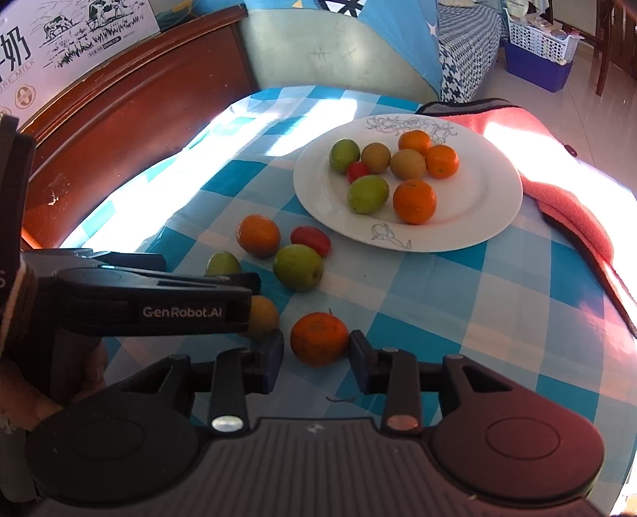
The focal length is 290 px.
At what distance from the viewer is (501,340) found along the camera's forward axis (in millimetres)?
151

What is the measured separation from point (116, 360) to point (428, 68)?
1.555 feet

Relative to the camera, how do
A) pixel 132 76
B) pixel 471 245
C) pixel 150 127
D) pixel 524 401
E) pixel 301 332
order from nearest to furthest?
pixel 524 401 → pixel 301 332 → pixel 471 245 → pixel 132 76 → pixel 150 127

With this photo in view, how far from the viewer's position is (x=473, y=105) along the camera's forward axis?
0.934 ft

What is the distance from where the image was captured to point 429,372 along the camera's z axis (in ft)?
0.28

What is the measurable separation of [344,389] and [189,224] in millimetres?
209

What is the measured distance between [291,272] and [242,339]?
5.5cm

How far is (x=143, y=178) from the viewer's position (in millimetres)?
347

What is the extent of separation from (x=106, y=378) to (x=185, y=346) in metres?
0.09

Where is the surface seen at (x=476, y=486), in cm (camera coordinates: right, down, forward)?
(2.8, 3.9, 3.5)

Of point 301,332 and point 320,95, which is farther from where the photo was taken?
point 320,95

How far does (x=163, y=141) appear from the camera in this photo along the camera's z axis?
0.36 meters

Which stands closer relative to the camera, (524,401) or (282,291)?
(524,401)

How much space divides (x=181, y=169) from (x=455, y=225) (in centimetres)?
33.1

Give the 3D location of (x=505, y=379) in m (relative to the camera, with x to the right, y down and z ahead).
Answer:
(0.053, 0.032, 0.066)

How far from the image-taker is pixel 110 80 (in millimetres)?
236

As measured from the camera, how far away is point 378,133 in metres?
0.29

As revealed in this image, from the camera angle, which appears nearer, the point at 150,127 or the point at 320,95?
the point at 150,127

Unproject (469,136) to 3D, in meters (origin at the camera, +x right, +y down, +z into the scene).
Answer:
(0.161, -0.135, 0.256)

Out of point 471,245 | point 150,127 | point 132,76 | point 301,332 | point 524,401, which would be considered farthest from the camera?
point 150,127

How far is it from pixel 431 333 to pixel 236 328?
11.1 centimetres

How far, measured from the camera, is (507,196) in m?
0.20

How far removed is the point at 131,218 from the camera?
30.6cm
